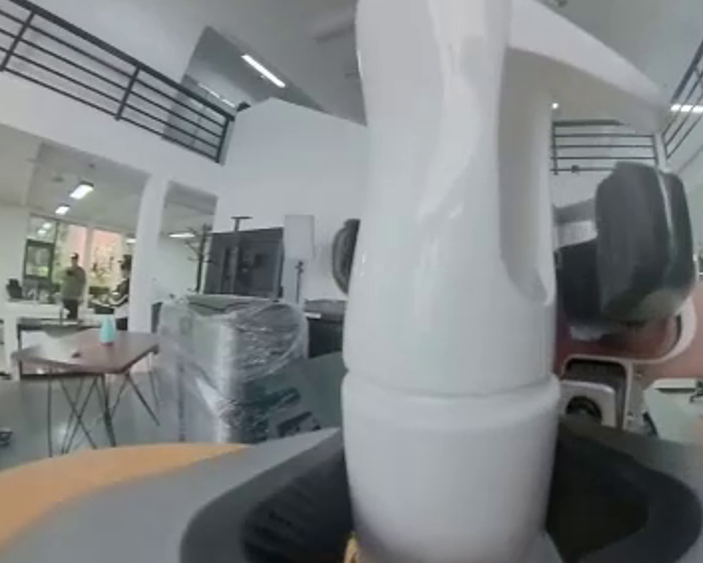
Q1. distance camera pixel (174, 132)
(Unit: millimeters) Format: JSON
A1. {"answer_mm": 5042}

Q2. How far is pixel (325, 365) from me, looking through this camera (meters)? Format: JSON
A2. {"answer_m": 1.37}

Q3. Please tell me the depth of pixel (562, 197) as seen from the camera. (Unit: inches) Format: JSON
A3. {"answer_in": 152}

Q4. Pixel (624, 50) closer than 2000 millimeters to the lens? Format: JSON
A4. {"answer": false}

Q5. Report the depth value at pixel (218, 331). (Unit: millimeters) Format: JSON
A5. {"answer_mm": 1640}

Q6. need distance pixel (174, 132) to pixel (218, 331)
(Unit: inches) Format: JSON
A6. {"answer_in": 202}

